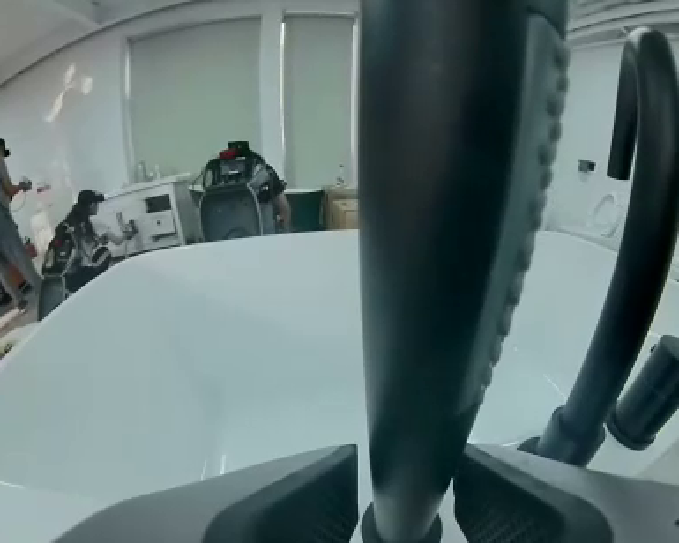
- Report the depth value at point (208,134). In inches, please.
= 138
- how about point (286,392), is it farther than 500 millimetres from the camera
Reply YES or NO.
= YES.
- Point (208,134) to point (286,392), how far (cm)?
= 384
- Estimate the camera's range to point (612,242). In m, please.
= 2.03
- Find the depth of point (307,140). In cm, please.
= 376
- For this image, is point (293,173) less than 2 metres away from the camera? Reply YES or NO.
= NO.
